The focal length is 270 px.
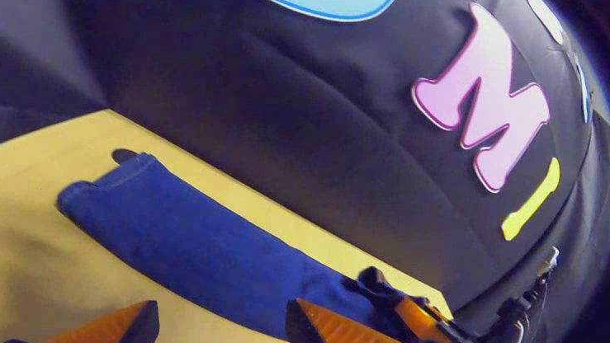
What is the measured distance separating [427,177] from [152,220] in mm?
440

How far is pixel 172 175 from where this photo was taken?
336 mm

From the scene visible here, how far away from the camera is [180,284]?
20.9cm

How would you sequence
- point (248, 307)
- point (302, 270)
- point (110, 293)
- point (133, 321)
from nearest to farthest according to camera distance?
point (133, 321)
point (110, 293)
point (248, 307)
point (302, 270)

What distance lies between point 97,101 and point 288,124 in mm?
333

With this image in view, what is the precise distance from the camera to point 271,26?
0.985 feet

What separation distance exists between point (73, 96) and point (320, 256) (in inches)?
21.16

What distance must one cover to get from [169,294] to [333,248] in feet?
1.138

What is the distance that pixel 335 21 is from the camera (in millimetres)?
300

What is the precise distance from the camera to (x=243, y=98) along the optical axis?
14.24 inches

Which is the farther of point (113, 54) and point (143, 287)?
point (113, 54)

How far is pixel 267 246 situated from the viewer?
1.132 ft

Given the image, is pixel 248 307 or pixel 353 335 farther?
pixel 248 307

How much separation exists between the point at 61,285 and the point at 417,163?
50.0 cm

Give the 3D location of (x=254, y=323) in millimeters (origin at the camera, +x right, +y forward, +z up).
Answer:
(-40, 225, -176)

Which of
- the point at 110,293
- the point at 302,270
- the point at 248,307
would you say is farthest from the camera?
the point at 302,270

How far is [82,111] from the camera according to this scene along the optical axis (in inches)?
13.14

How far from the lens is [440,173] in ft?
1.452

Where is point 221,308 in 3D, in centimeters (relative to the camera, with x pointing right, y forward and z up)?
(-7.3, 21.7, -15.3)

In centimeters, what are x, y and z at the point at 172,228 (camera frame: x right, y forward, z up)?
(-14.3, 25.7, -7.2)

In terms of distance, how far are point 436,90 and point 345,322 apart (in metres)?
0.379

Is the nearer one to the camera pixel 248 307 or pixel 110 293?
pixel 110 293

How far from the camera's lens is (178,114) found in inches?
14.48
